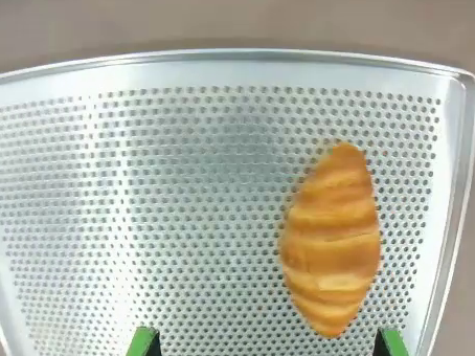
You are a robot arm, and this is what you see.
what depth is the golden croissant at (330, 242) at approximately 23.8 centimeters
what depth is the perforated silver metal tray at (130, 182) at approximately 26.2 centimeters
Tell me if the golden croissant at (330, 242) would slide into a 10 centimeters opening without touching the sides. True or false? true
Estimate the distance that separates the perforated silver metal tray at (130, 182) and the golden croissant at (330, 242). approximately 14.7 centimeters
